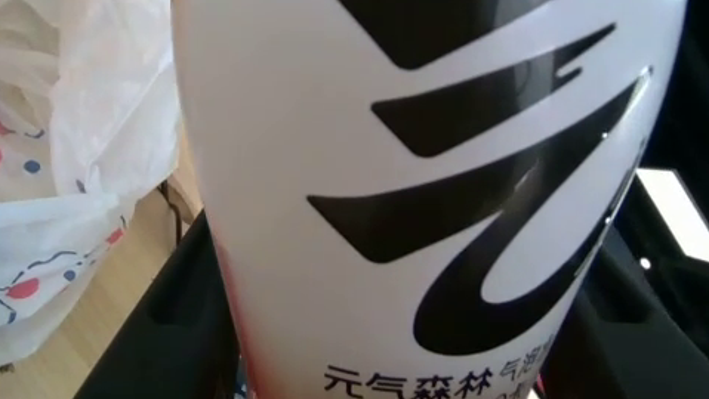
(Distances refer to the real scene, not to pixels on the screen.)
<question>Tell me the distance between point <691, 373> and point <563, 237>.</question>
<answer>Estimated: 31 millimetres.</answer>
<question>What's the distance from my viewpoint to point <264, 370>?</question>
<answer>Roughly 81 millimetres.</answer>
<question>Find the bag. Give the pixel, then the depth in millimeters. Not visible? Then just say "skip".</question>
<answer><22, 259>, 165 millimetres</answer>
<question>I'd like to know the distance between the white bottle at <435, 152> and point <71, 318>. Not visible? Then just say "skip".</question>
<answer>Straight line: 216 millimetres.</answer>
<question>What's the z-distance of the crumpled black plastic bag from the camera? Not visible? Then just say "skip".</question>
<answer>skip</answer>
